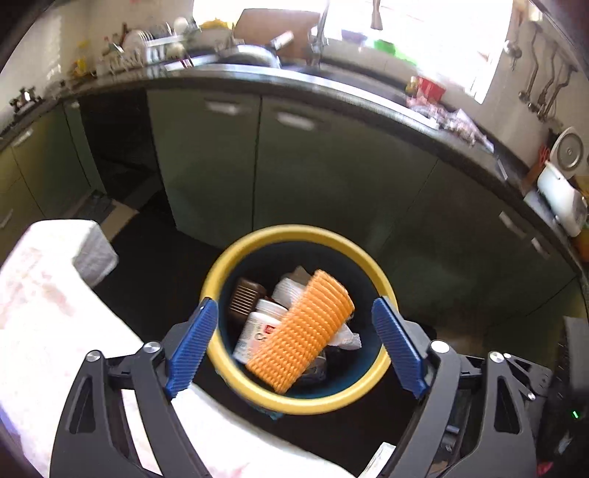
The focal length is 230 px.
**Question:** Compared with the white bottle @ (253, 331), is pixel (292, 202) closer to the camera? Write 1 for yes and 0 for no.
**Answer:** 0

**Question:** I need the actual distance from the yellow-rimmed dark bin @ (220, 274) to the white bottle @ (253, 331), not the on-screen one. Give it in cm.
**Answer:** Approx. 7.7cm.

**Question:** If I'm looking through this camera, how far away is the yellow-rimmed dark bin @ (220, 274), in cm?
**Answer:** Approx. 24.9cm.

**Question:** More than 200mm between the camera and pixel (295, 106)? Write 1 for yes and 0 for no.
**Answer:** 1

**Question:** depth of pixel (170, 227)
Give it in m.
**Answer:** Approx. 1.043m.

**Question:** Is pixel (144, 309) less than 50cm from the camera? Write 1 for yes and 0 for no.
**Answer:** 0

